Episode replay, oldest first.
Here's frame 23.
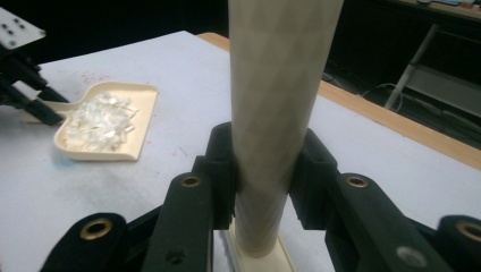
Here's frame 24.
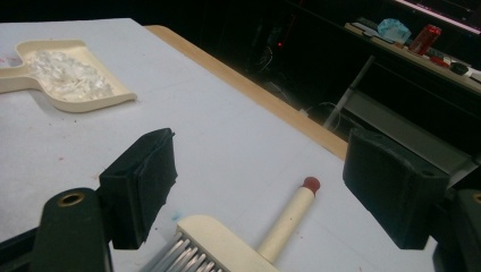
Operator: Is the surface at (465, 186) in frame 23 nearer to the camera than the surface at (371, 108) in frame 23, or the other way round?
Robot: The surface at (465, 186) in frame 23.
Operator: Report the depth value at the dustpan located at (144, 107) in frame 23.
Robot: About 40.6 cm.
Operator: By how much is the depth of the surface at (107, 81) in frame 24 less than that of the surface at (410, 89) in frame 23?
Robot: 109.2 cm.
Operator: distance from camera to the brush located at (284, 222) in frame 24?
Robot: About 26.0 cm.
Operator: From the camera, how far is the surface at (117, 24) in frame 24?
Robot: About 55.0 cm.
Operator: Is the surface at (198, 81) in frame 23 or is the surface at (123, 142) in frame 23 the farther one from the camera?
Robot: The surface at (198, 81) in frame 23.
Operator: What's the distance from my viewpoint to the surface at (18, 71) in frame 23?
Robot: About 32.7 cm.
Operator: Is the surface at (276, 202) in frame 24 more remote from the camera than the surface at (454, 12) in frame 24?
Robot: Nope.
